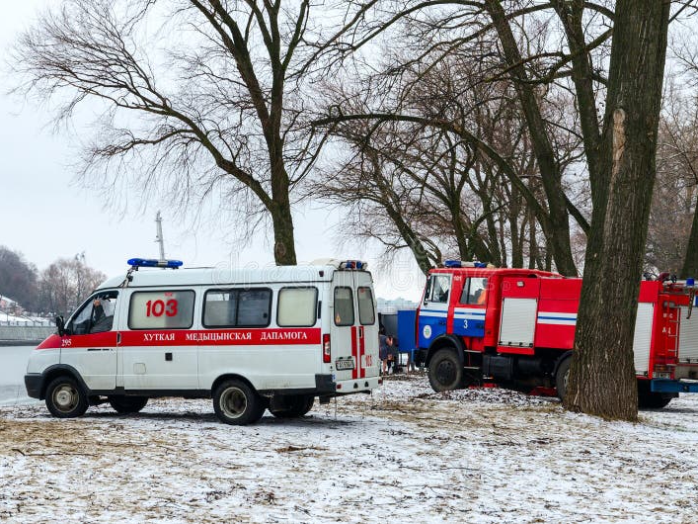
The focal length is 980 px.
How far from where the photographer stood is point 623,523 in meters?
8.09

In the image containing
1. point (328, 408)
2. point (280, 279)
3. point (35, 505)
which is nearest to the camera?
point (35, 505)

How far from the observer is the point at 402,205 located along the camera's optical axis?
3698 centimetres

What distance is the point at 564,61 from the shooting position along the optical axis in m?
17.8

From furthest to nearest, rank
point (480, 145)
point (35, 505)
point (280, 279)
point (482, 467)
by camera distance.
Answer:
point (480, 145) → point (280, 279) → point (482, 467) → point (35, 505)

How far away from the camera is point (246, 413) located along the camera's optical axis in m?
14.3

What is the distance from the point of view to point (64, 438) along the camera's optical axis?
1189 cm

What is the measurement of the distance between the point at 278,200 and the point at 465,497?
16.4 m

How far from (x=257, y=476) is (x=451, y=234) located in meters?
33.0

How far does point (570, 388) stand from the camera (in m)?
15.8

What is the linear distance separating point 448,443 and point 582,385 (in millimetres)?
4181

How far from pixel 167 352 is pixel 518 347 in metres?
8.49

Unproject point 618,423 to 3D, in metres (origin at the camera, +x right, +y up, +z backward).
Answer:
(4.08, -2.44, -14.75)

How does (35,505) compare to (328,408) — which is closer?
(35,505)

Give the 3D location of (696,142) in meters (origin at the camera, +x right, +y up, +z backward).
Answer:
(12.18, 4.17, -34.10)

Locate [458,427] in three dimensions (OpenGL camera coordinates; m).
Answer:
(1.54, -2.32, -13.72)

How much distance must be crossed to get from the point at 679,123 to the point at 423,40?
17.3m

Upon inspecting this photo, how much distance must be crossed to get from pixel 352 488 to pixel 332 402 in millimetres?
9261

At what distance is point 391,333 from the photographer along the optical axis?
34078 mm

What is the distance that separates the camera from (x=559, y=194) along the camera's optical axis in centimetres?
2214

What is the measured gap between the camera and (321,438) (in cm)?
1267

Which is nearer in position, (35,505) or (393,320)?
(35,505)

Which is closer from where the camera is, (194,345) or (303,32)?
(194,345)
